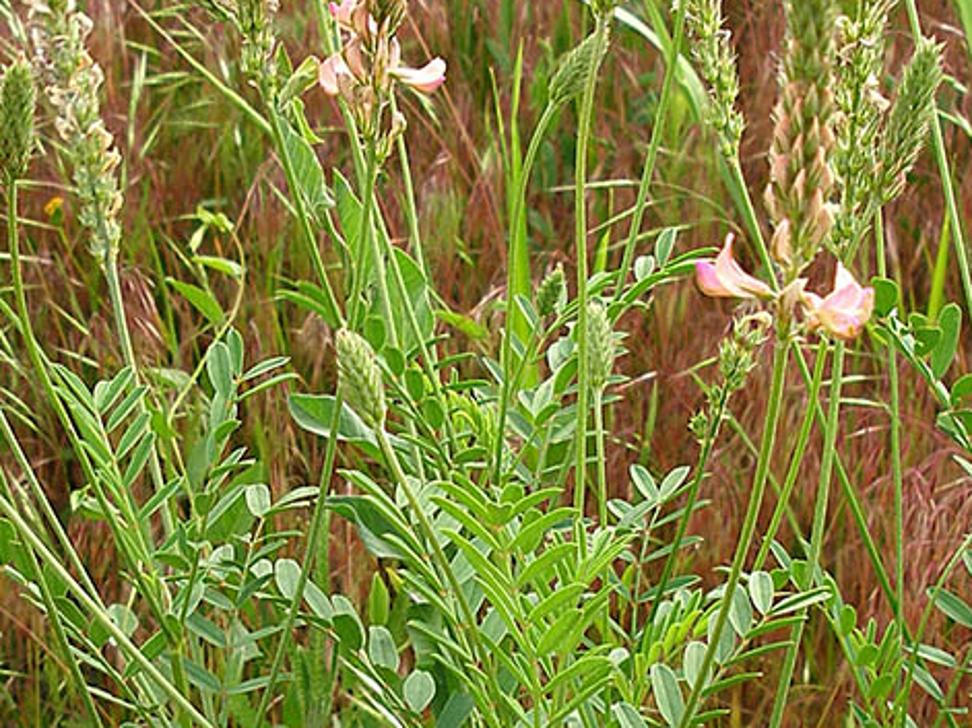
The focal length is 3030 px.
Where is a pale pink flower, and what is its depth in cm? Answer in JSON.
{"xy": [793, 295], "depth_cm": 72.7}
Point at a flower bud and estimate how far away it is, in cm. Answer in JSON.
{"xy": [807, 97], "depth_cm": 70.1}
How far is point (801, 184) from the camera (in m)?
0.708
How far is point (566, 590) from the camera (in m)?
0.787
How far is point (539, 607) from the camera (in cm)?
79.2
